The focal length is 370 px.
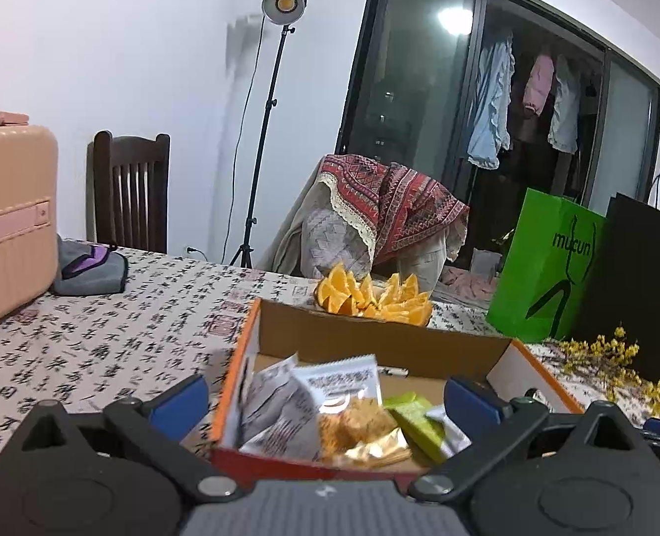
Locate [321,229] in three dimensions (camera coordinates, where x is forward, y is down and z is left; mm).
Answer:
(1170, -122, 28)

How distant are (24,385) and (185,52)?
1.208 metres

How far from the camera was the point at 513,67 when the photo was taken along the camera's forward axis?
7.391ft

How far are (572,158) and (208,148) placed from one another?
296.4 centimetres

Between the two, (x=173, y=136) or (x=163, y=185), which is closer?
(x=163, y=185)

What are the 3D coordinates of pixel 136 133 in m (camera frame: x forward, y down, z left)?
(0.900, -0.388, 0.546)

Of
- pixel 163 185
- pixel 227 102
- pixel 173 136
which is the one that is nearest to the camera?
pixel 163 185

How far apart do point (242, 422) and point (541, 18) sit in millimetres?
2809

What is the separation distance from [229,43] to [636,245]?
1737 mm

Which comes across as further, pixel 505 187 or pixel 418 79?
pixel 505 187

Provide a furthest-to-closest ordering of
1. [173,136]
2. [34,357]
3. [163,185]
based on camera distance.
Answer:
1. [173,136]
2. [163,185]
3. [34,357]

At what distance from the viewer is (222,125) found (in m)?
1.669

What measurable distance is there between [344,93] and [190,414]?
195.3cm

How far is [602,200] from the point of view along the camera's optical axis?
203.0 centimetres

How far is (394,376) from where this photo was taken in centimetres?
43.2

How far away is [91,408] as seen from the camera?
263 millimetres

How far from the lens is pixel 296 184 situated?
1.827 metres

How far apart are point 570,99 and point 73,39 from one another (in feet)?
10.798

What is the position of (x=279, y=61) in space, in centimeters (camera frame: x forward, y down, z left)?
(156.8, -99.1, 23.6)

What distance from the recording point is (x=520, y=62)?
2.278 metres

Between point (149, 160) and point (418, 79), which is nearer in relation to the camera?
point (149, 160)

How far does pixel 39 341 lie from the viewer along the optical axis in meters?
0.320

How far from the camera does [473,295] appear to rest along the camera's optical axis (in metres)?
3.038
